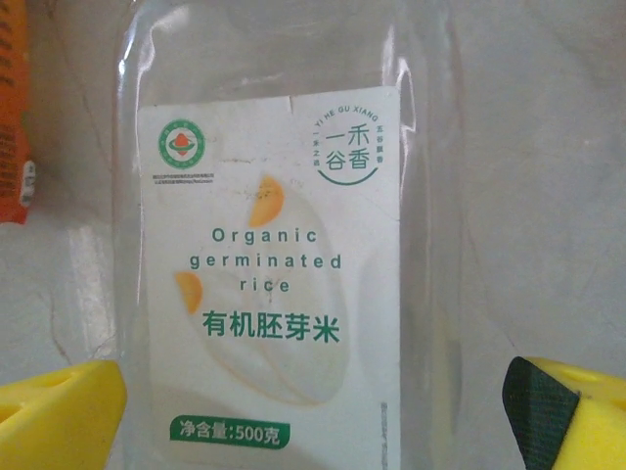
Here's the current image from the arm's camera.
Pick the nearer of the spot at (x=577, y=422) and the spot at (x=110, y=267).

the spot at (x=577, y=422)

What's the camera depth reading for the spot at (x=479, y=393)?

about 5.8 inches

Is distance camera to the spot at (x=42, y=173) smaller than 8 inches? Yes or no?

yes

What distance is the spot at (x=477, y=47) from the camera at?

about 5.4 inches

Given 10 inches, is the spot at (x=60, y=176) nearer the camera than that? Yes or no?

yes

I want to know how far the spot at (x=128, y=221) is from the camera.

about 5.7 inches

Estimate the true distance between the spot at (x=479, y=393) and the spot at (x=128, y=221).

about 5.9 inches

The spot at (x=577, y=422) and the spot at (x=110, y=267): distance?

about 5.8 inches

